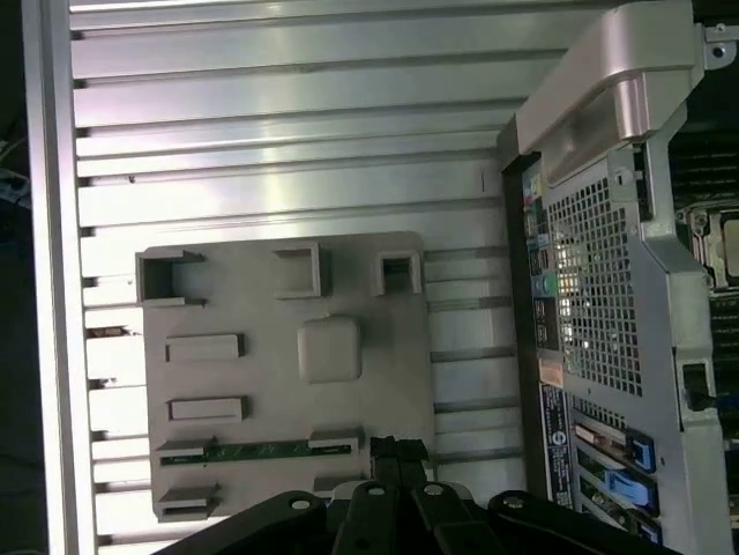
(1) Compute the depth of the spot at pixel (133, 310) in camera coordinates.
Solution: approx. 36 centimetres
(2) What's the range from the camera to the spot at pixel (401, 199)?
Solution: approx. 36 centimetres
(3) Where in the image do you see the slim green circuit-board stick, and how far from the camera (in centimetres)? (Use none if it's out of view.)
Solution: (249, 452), 33 centimetres
